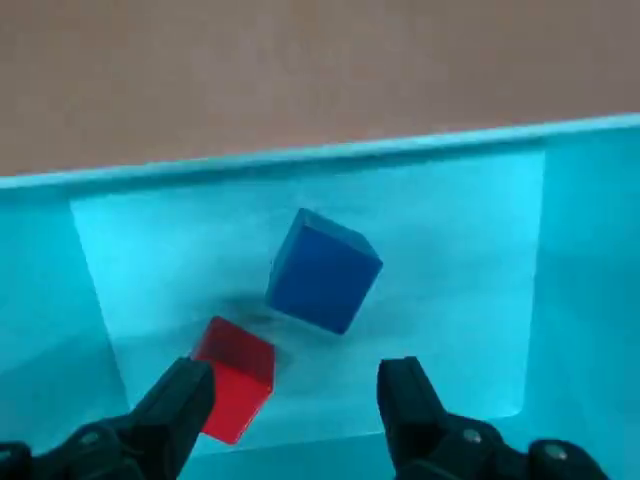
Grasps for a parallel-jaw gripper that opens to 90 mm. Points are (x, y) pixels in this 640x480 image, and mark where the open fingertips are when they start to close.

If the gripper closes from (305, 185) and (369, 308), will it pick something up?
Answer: Yes

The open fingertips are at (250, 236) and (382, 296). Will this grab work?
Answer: Yes

